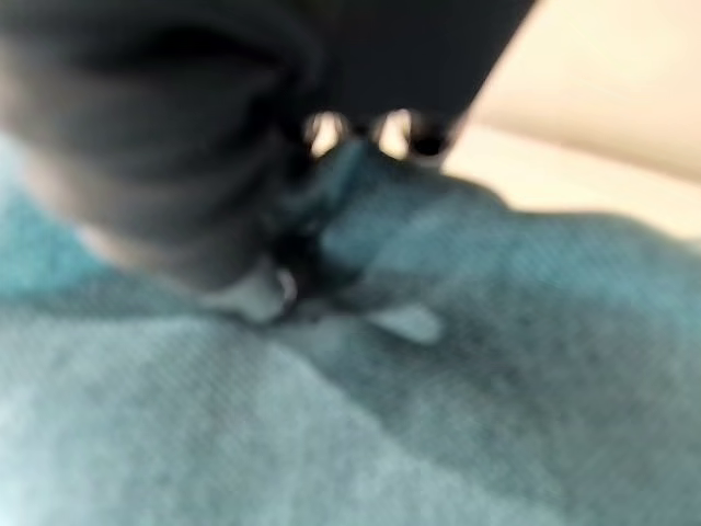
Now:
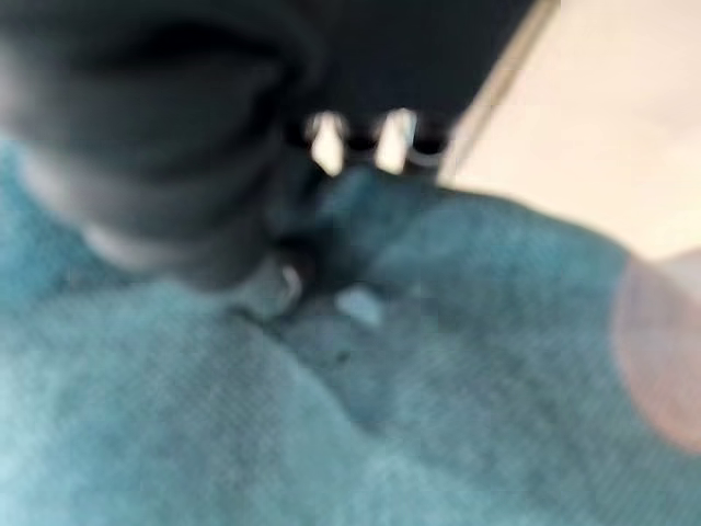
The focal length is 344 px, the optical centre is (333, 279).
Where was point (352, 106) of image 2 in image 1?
on the gripper
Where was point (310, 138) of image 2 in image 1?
on the gripper
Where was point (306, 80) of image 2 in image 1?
on the gripper
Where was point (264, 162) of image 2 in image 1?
on the gripper
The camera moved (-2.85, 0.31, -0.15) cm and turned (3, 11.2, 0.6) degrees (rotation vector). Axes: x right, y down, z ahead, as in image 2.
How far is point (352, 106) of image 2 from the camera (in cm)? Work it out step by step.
Match in image 1: it moves with the camera, so can't triangulate
Estimated depth ≈ 6.7 cm
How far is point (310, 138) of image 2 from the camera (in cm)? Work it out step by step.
Match in image 1: it moves with the camera, so can't triangulate
Estimated depth ≈ 9.9 cm
